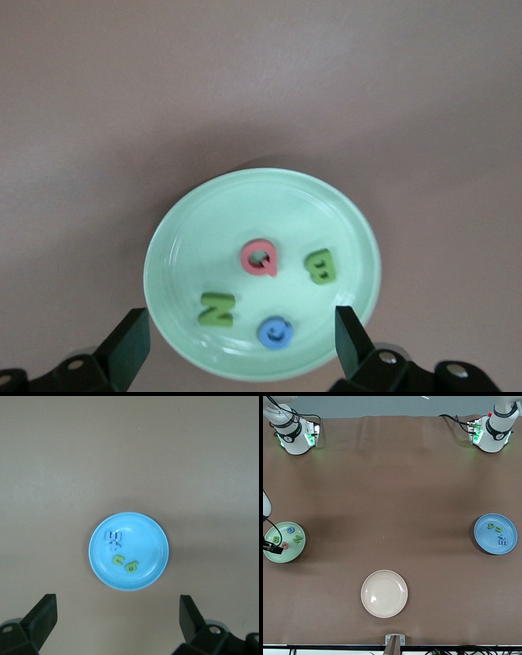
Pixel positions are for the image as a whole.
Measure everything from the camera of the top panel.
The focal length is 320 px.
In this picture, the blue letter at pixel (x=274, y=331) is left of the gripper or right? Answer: right
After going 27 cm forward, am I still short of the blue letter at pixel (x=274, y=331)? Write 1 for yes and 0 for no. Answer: 0
